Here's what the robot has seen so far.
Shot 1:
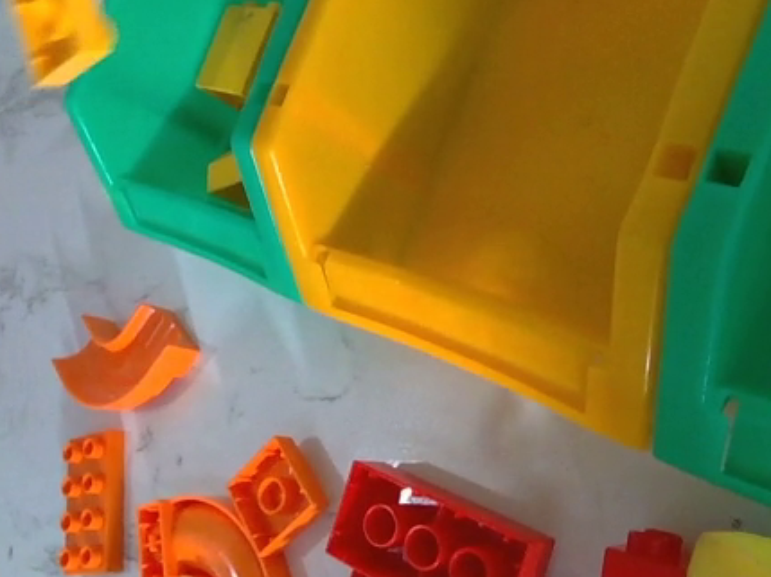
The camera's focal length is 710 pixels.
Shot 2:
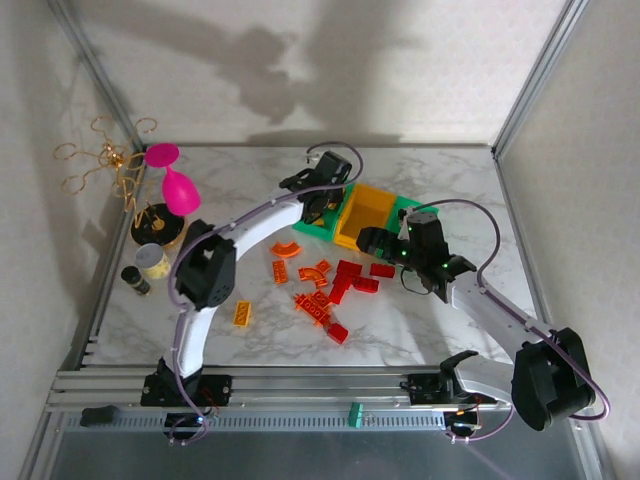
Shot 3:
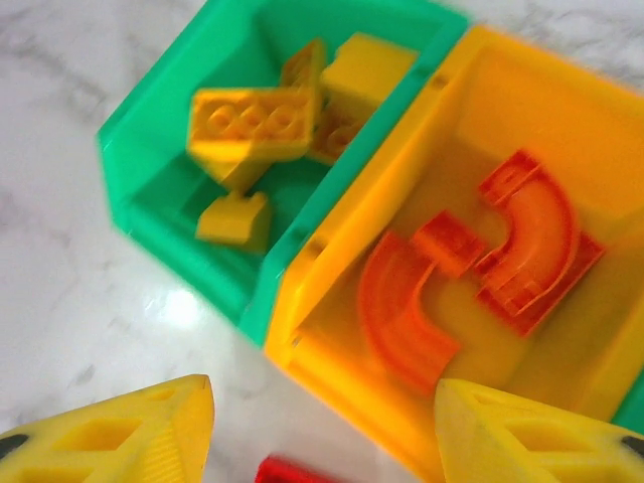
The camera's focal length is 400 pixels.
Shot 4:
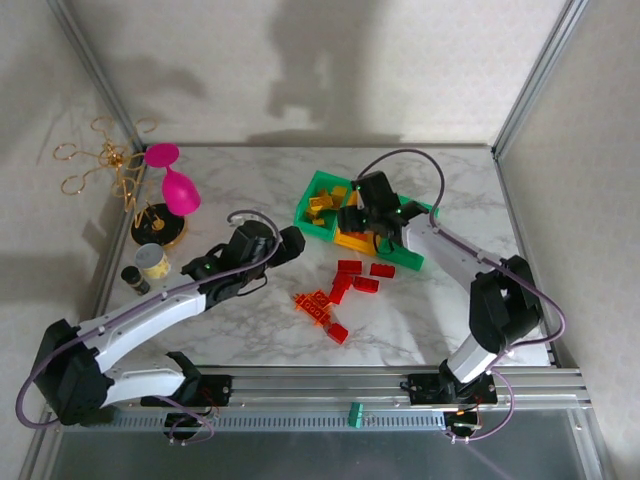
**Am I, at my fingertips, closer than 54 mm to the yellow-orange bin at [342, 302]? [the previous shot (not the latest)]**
no

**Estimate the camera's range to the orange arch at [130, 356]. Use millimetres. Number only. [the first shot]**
327

